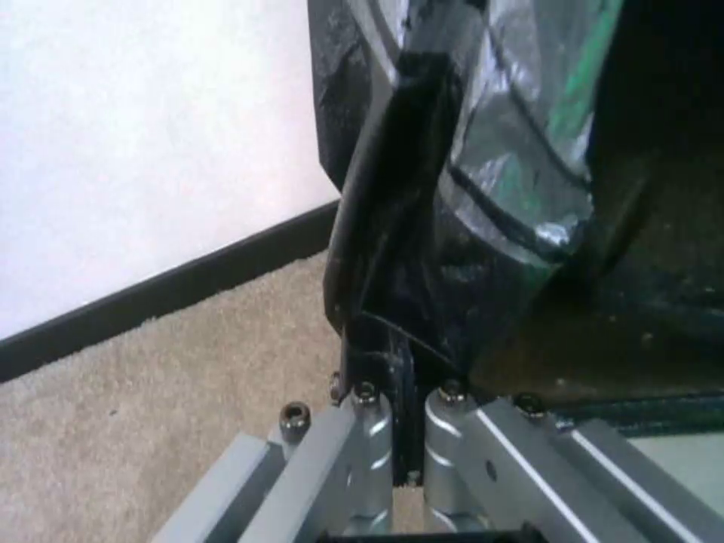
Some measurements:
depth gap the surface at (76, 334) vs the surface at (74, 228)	74 mm
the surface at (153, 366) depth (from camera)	482 mm
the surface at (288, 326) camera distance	481 mm
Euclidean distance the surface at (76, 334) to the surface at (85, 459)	163 mm
